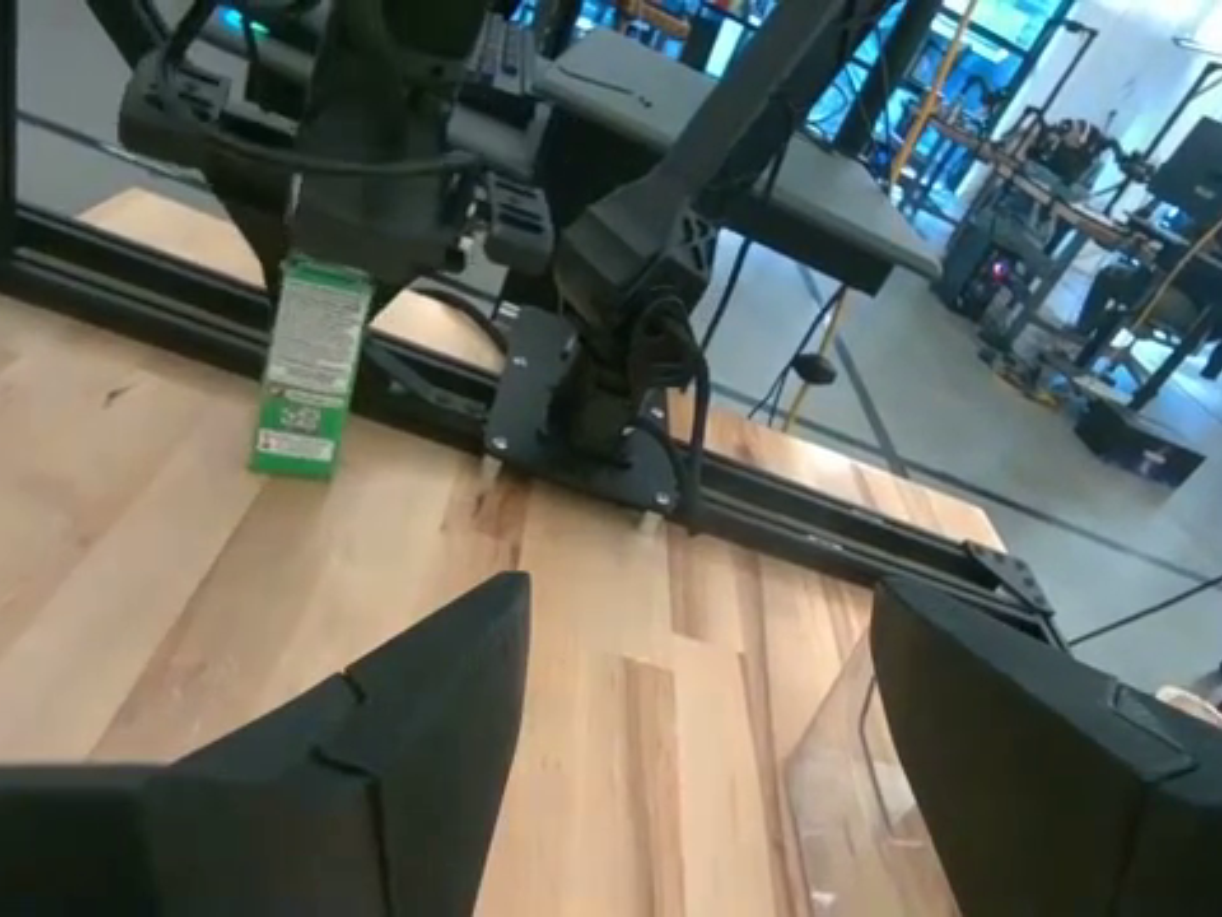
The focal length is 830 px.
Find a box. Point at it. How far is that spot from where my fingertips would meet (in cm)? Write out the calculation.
Where the fingertips would meet: at (721, 604), depth ≈ 10.9 cm
Box: at (322, 317), depth ≈ 38.4 cm
Ahead = object depth - fingertip depth = 38.4 - 10.9 = 27.5 cm
Right of the fingertips ≈ -15.9 cm
Down from the fingertips ≈ -8.6 cm
Total distance = sqrt(ahead^2 + right^2 + down^2) = sqrt(27.5^2 + (-15.9)^2 + (-8.6)^2) = 32.9 cm
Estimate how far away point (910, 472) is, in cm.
293.3
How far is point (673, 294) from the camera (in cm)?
46.5
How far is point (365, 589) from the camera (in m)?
0.40
